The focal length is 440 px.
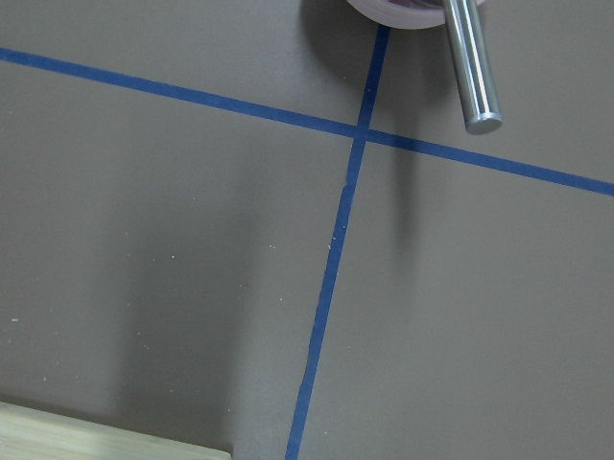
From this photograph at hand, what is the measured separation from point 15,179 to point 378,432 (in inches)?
13.77

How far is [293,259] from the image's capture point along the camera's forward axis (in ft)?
1.165

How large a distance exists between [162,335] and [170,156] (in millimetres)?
142

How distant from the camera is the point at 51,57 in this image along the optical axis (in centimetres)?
35.4

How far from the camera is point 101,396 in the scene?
0.345m

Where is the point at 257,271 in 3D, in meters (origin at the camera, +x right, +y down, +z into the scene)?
(-0.040, 0.034, 0.354)

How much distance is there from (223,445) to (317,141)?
252mm

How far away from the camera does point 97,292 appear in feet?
1.141

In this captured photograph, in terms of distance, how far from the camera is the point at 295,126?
0.360m

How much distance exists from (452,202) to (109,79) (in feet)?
0.963

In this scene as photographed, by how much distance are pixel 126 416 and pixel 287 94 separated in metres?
0.285

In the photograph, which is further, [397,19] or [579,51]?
[579,51]

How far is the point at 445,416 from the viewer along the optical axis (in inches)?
13.99

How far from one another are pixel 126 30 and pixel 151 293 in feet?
0.699

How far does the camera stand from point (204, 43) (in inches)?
14.15

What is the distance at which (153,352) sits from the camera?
1.141 ft

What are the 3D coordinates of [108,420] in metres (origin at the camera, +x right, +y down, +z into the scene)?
(-0.155, 0.149, 0.344)

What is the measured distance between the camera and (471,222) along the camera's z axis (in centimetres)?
36.2

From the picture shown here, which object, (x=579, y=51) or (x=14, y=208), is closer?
(x=14, y=208)

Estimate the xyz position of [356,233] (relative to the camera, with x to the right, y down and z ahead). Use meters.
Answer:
(0.039, 0.004, 0.358)
